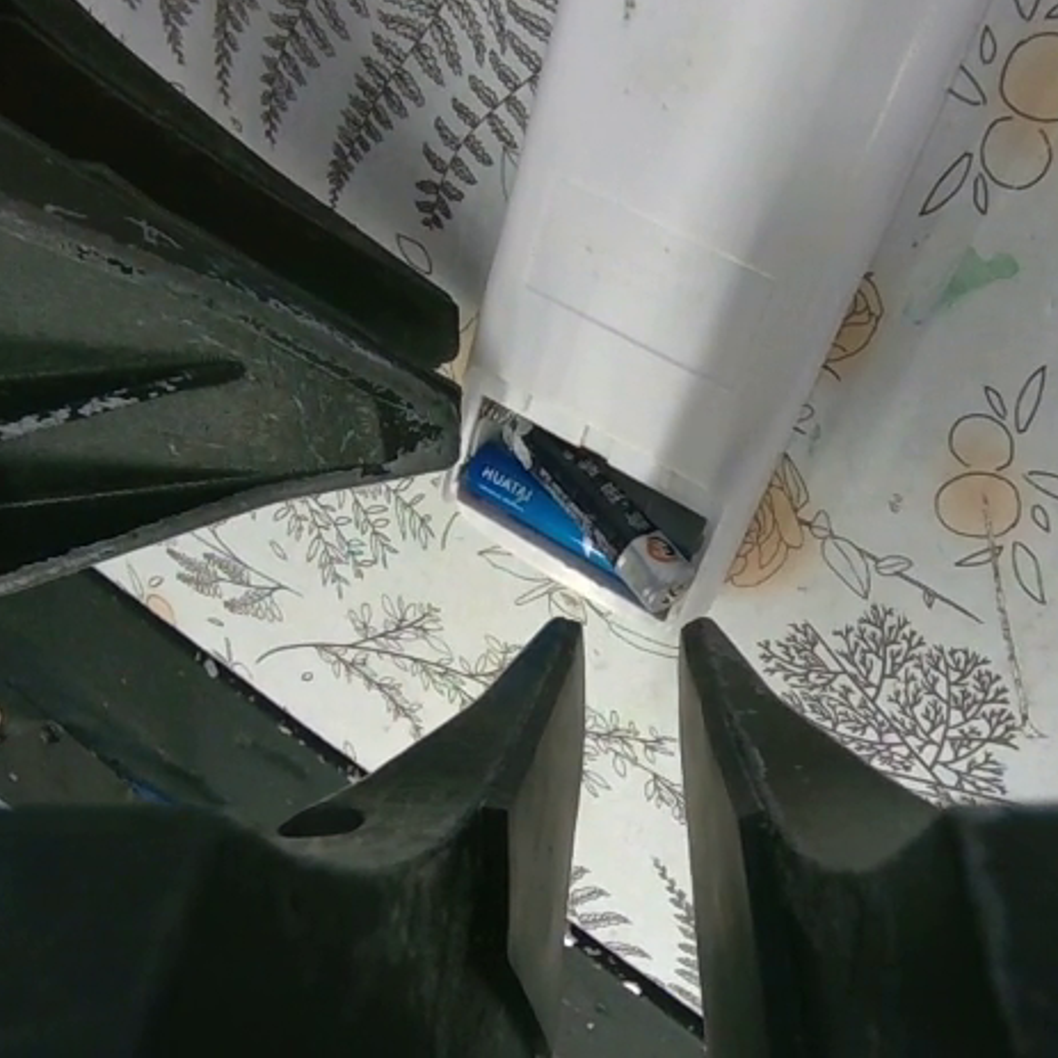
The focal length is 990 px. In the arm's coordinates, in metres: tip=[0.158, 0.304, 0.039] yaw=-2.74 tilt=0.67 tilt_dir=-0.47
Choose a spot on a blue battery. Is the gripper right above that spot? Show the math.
Blue battery: pixel (501, 485)
Where the gripper would land: (665, 609)
Error right in the picture ≈ -0.036 m
Error up in the picture ≈ 0.013 m
Picture right, in the arm's axes = (cos(yaw), sin(yaw)) = (cos(-2.74), sin(-2.74)) = (-0.920, -0.391)
Picture up, in the arm's axes = (-sin(yaw), cos(yaw)) = (0.391, -0.920)
Move = error right × picture right + error up × picture up = -0.036 × (-0.920, -0.391) + 0.013 × (0.391, -0.920) = (0.038, 0.002) m
New position = tip + move = (0.158, 0.304) + (0.038, 0.002) = (0.196, 0.306) m
Distance to move = √(0.038² + 0.002²) = 0.038 m
Lined up (within 0.02 m)? 0.038 ≥ 0.02, so no
